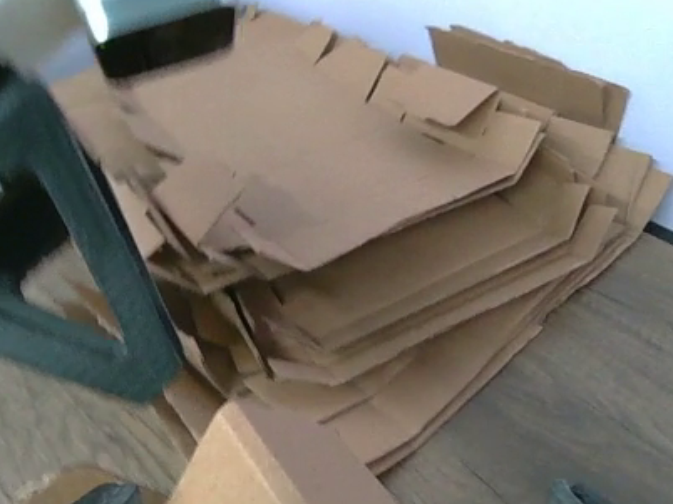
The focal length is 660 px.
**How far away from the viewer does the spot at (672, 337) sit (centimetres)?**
44.1 centimetres

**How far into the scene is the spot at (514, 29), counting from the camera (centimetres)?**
56.2 centimetres

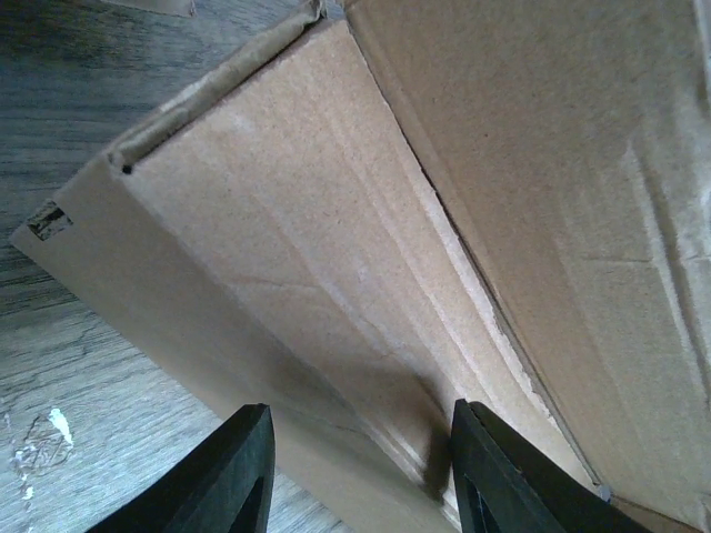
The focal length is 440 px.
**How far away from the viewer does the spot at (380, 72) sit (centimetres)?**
8.2 centimetres

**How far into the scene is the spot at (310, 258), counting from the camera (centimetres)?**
7.7 centimetres

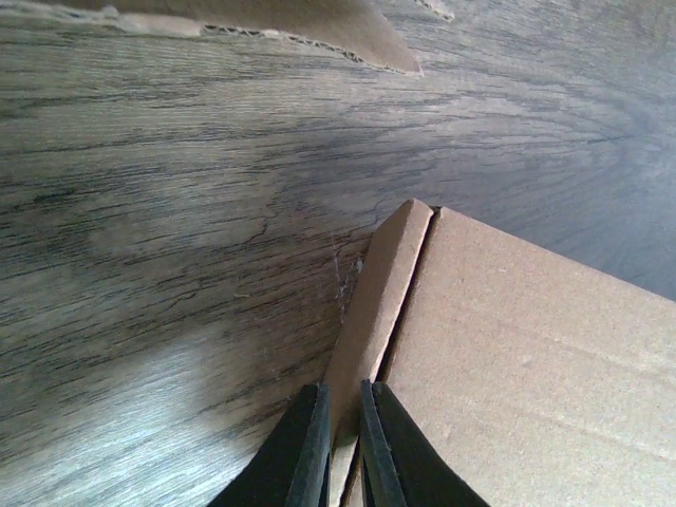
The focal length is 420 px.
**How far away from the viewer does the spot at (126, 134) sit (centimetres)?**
10.1 centimetres

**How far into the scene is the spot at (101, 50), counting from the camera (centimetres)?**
9.7 centimetres

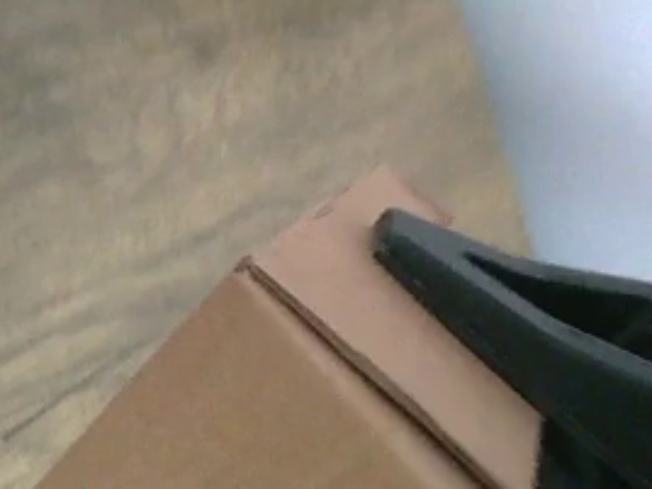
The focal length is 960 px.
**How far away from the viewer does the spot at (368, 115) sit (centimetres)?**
53.8 centimetres

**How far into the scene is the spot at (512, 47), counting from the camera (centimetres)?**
68.1 centimetres

